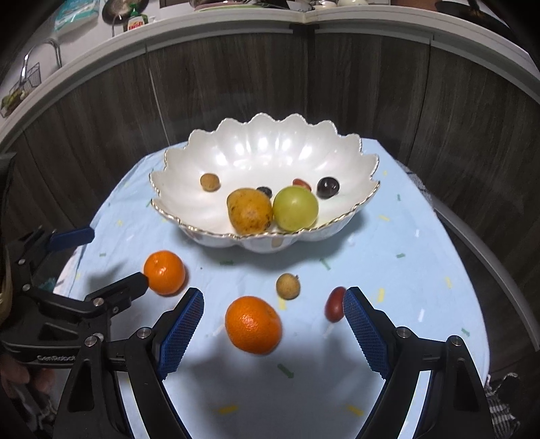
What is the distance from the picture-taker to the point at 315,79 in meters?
0.488

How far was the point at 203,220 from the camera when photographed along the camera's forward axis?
24.2 centimetres

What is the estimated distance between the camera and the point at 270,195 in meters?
0.265

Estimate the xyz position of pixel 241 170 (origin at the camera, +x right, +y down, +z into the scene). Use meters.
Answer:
(-0.051, -0.100, 0.323)

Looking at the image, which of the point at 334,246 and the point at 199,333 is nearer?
the point at 199,333

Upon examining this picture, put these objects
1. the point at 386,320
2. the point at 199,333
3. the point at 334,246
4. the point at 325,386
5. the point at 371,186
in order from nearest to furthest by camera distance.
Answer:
the point at 386,320 → the point at 325,386 → the point at 199,333 → the point at 371,186 → the point at 334,246

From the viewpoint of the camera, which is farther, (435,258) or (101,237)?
(101,237)

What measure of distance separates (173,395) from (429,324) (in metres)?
0.242

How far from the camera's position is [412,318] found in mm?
154

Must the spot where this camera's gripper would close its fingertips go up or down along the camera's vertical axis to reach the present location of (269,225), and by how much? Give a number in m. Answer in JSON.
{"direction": "up", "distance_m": 0.043}

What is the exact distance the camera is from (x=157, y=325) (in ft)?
0.241

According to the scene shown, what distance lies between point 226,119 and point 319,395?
1.300ft

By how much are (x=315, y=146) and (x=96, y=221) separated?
395mm

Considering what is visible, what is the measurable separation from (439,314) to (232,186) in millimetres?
308

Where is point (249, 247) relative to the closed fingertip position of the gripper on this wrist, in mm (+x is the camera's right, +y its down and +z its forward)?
(-21, -24, 46)

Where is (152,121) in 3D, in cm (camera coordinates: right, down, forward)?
(-30.2, -27.9, 40.2)

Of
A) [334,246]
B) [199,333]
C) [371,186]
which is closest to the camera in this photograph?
[199,333]

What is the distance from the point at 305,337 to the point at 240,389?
71 mm

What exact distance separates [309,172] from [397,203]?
5.49 inches

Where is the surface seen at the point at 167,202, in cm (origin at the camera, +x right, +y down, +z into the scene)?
(-12.0, -3.4, 21.4)

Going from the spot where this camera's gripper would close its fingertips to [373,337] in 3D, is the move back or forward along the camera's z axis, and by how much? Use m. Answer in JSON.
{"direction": "back", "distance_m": 0.056}

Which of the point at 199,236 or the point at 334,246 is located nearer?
the point at 199,236

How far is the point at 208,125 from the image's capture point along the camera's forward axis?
1.605ft

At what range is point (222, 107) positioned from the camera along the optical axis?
475mm

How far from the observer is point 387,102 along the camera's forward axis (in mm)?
339

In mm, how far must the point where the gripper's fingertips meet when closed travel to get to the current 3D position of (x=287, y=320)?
58

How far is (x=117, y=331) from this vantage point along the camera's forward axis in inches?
6.11
